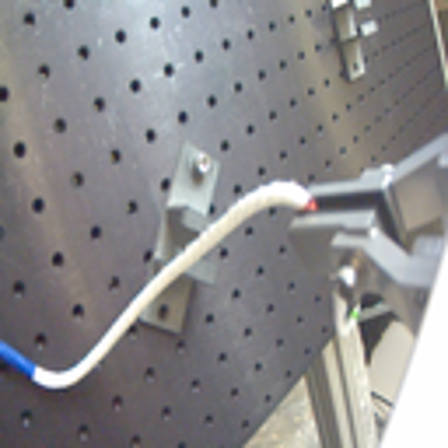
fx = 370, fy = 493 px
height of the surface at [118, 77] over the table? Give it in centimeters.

0.0 centimeters.

